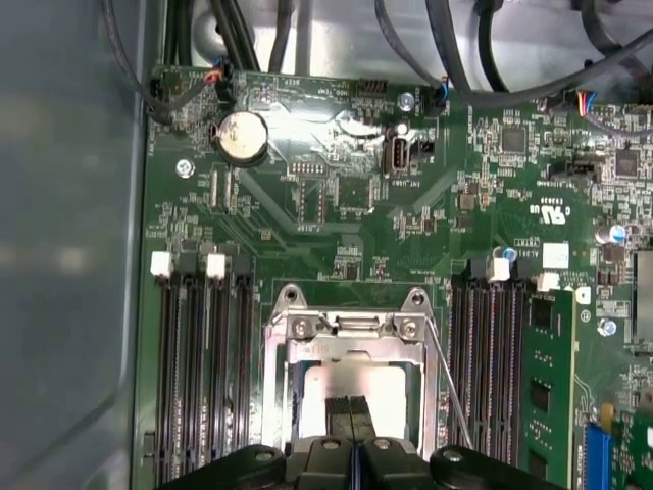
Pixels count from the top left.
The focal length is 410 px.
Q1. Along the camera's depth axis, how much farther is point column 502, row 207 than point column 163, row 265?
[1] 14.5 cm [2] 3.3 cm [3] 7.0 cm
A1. [2]

